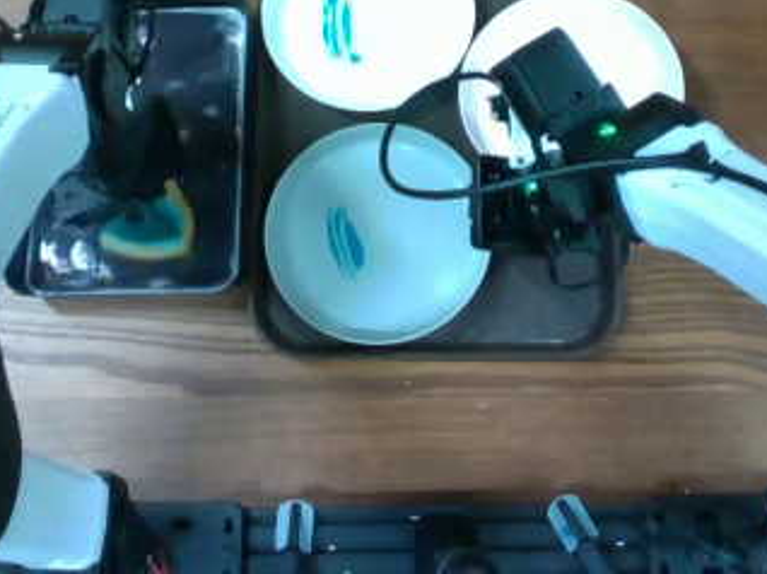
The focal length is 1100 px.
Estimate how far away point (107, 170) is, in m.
0.746
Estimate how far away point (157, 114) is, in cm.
80.7
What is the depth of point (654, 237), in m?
0.625
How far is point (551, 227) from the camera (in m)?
0.776
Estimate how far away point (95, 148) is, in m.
0.698
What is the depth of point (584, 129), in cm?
70.0
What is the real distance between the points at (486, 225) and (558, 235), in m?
0.052
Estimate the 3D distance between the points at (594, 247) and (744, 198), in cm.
27.3
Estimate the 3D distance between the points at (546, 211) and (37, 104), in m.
0.354
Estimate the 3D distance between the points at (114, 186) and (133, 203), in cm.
3.7
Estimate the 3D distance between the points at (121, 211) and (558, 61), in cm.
33.5
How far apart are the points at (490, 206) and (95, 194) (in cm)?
28.4
